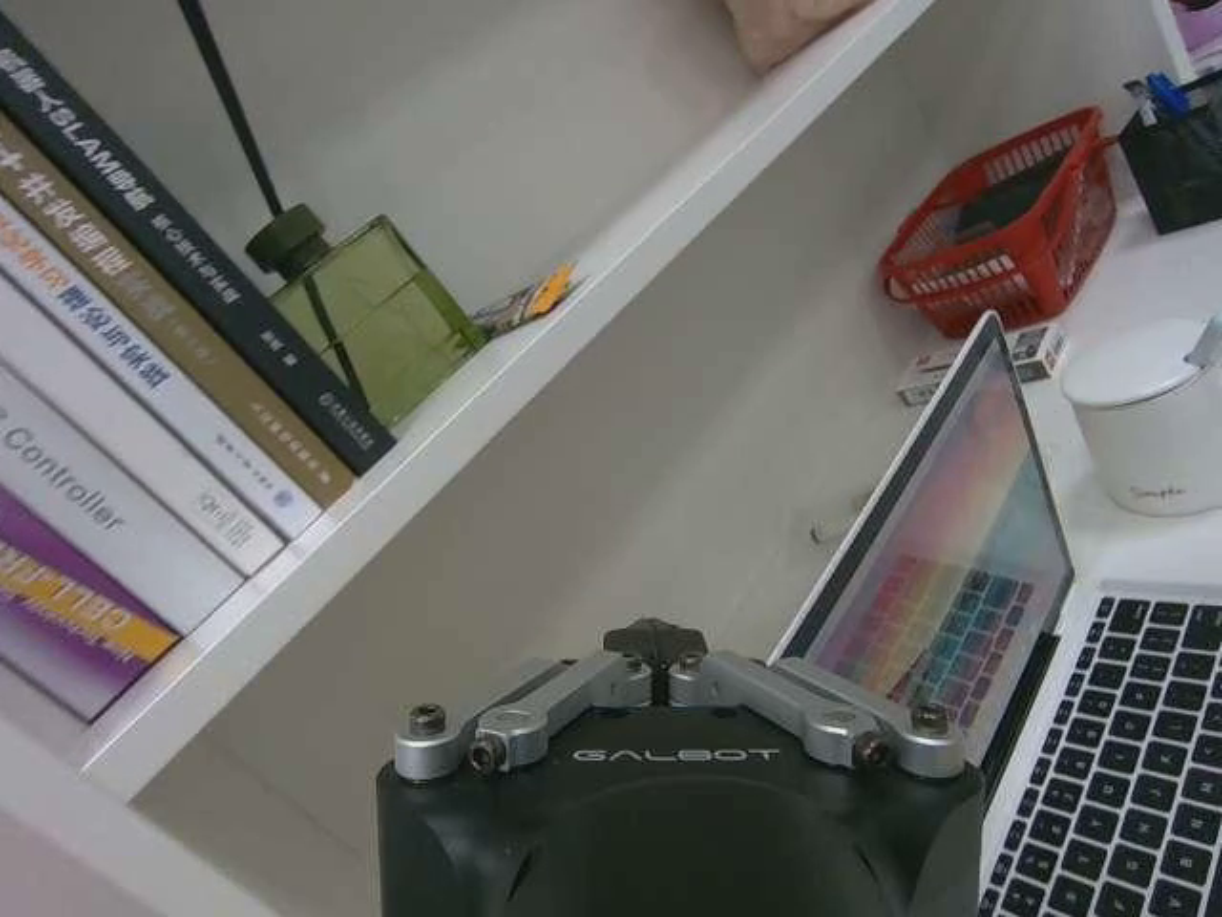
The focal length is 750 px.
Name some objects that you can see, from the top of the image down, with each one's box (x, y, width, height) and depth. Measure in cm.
- book: [0, 15, 393, 459]; 27.9 cm
- black mesh pen holder: [1119, 73, 103, 162]; 67.6 cm
- red plastic basket: [880, 107, 237, 231]; 70.5 cm
- book: [0, 115, 353, 393]; 28.0 cm
- book: [0, 197, 321, 342]; 27.4 cm
- green glass bottle: [246, 204, 241, 222]; 40.3 cm
- book: [0, 275, 284, 300]; 27.4 cm
- silver laptop: [769, 315, 453, 602]; 40.3 cm
- white mug: [1062, 317, 160, 199]; 43.8 cm
- small white box: [897, 323, 170, 84]; 66.8 cm
- book: [0, 361, 242, 273]; 27.8 cm
- book: [0, 487, 178, 235]; 28.0 cm

